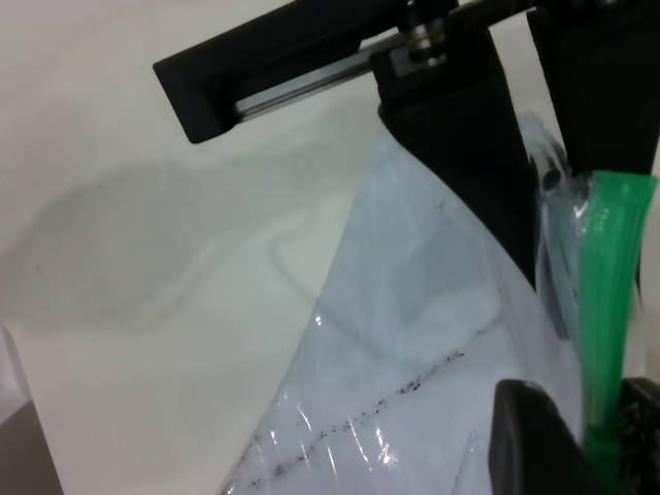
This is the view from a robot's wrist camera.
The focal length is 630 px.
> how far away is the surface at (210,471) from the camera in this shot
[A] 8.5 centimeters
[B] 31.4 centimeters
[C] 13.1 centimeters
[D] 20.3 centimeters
B
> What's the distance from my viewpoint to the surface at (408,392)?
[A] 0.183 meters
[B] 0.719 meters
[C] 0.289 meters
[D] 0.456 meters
C
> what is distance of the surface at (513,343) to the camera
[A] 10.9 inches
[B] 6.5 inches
A
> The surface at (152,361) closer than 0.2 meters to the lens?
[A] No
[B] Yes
A
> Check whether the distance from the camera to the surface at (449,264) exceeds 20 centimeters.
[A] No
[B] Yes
B
